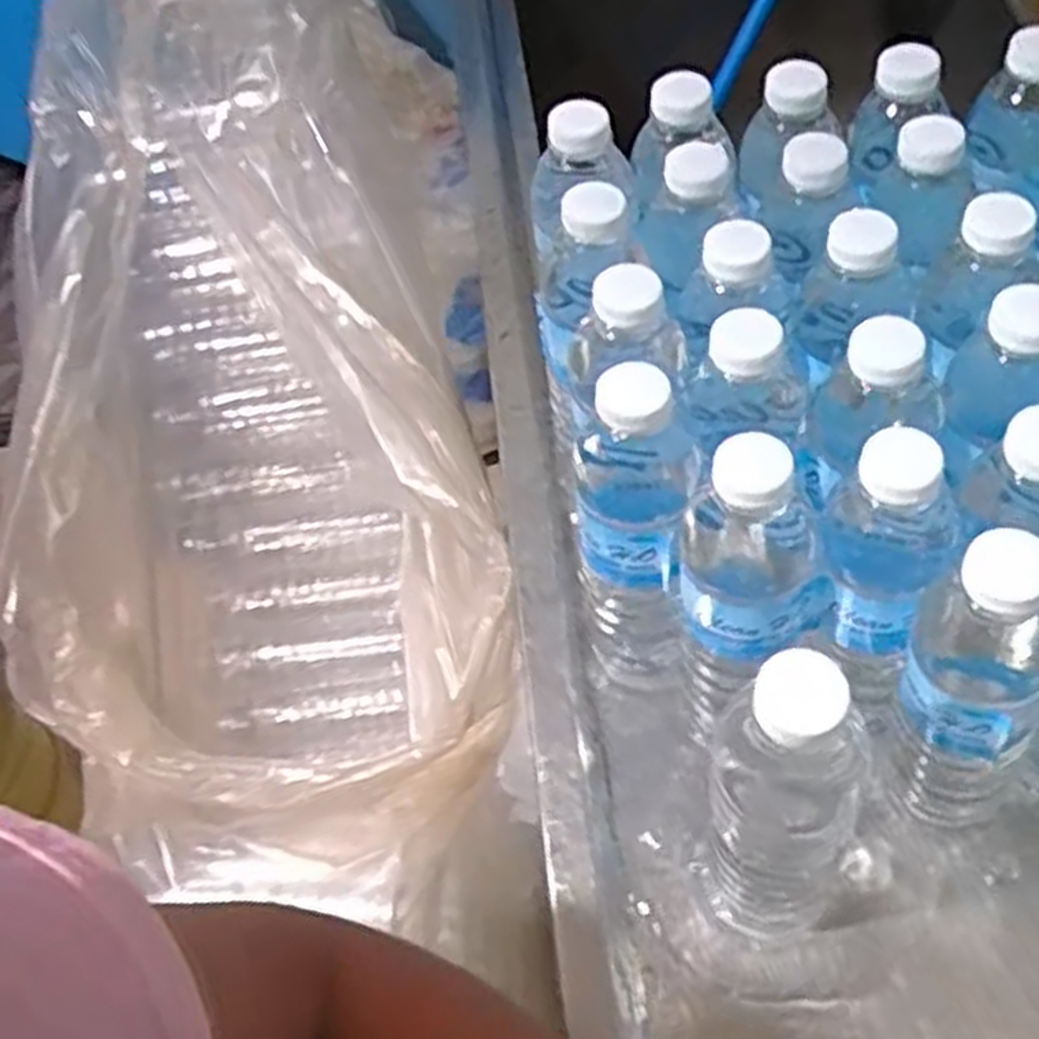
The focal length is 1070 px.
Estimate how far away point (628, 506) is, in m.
0.487
